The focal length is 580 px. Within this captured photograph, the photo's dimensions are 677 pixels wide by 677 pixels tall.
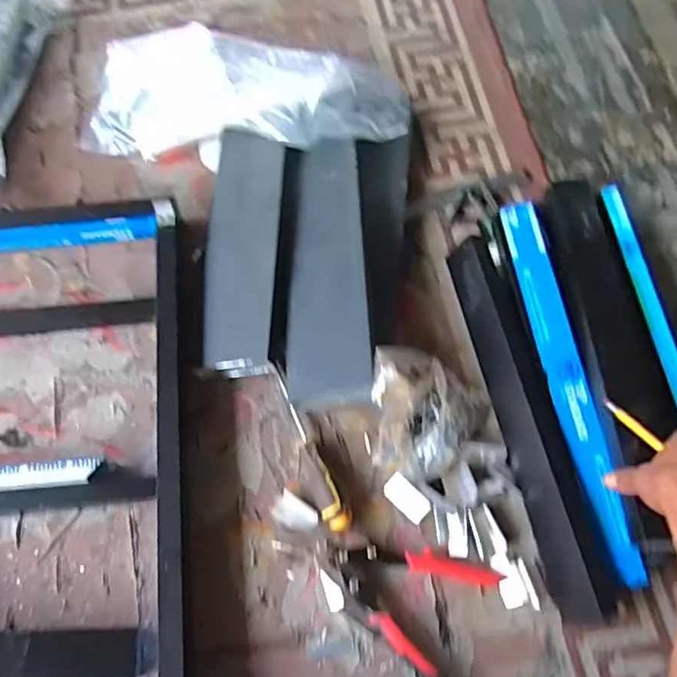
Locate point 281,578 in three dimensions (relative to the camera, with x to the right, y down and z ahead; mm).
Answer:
(-61, 261, 590)

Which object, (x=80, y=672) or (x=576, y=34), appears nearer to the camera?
(x=80, y=672)

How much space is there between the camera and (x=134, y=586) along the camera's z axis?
579 mm

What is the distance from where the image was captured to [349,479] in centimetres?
64.8

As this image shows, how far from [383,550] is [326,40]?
30.53 inches

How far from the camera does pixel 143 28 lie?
98.1 cm

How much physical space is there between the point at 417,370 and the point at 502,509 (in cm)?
18.6

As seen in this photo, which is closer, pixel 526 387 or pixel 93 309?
pixel 526 387

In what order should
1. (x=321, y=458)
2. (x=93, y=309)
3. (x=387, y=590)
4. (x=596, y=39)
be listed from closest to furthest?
(x=387, y=590) → (x=321, y=458) → (x=93, y=309) → (x=596, y=39)

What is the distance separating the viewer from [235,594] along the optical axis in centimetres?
58.0

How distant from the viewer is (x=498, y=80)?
3.064ft

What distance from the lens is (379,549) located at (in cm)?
60.6

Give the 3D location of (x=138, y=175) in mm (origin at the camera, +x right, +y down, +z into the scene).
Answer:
(-284, -223, 837)

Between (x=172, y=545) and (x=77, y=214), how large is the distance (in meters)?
0.500

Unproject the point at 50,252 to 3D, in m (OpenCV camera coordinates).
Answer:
(-0.388, -0.111, 0.775)

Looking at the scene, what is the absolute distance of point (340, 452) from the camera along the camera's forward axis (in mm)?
661

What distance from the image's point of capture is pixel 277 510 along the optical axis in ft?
2.060

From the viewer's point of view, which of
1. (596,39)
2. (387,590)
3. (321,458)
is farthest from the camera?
(596,39)

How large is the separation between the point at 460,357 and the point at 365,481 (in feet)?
0.635

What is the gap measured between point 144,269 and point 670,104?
2.546 feet

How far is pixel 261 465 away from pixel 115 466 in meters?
0.171

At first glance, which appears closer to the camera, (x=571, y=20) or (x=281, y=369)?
(x=281, y=369)

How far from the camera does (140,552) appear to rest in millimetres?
596
